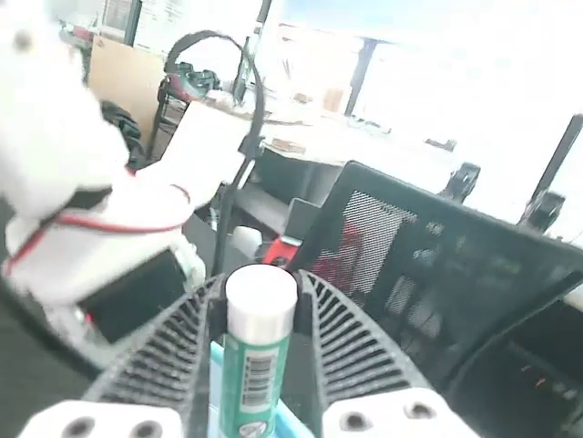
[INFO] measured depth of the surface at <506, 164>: 1.5 meters.
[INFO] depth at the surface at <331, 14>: 2.0 meters.
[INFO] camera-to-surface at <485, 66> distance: 1.6 meters.
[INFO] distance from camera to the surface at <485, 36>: 1.6 meters.
